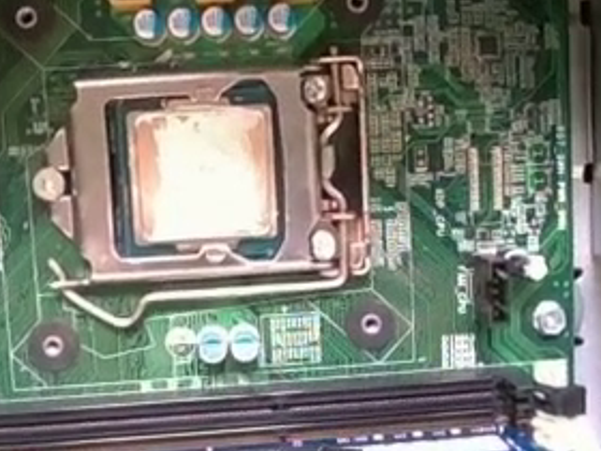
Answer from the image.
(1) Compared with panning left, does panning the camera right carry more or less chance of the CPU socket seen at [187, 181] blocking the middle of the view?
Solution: less
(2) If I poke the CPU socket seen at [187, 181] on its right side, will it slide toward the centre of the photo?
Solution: no
